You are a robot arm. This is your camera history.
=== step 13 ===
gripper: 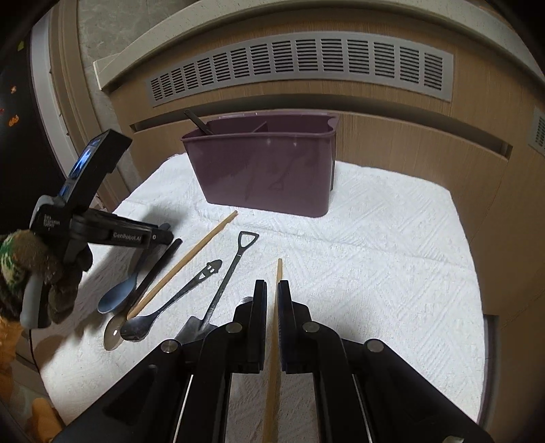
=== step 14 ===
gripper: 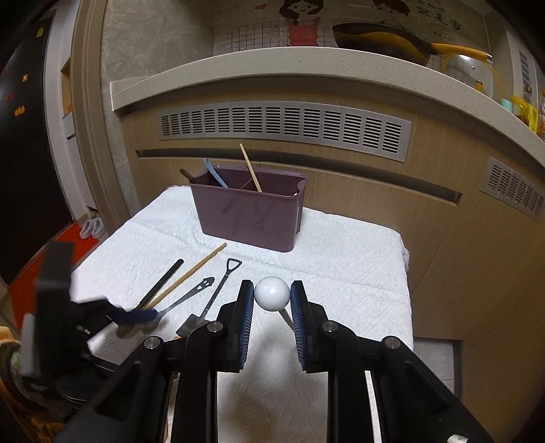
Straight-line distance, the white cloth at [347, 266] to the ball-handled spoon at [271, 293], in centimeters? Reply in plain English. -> Around 23.1 cm.
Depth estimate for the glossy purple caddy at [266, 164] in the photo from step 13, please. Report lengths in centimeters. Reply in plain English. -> Maybe 21.6 cm.
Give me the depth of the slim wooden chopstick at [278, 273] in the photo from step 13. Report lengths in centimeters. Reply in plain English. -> Estimated at 20.1 cm.
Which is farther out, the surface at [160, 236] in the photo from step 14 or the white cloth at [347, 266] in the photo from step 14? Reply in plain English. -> Looks like the surface at [160, 236] in the photo from step 14.
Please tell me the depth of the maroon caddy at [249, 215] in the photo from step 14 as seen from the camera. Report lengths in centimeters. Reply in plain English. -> About 32.1 cm from the camera.
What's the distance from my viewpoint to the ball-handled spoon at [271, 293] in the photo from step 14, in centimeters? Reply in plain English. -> That's 12.0 cm.
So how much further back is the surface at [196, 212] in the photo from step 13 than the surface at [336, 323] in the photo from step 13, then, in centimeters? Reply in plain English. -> I'd say 13.0 cm.
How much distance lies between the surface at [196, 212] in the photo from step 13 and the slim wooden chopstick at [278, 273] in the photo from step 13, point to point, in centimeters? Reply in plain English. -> Close to 15.8 cm.
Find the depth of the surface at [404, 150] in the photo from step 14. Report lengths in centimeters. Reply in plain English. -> About 30.4 cm from the camera.
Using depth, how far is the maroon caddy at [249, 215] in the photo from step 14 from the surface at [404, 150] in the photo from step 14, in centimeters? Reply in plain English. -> About 30.1 cm apart.
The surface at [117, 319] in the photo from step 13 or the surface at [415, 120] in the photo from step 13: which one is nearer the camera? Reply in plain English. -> Pretty sure it's the surface at [117, 319] in the photo from step 13.
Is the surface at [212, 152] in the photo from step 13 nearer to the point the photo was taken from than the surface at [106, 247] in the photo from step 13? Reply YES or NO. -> YES
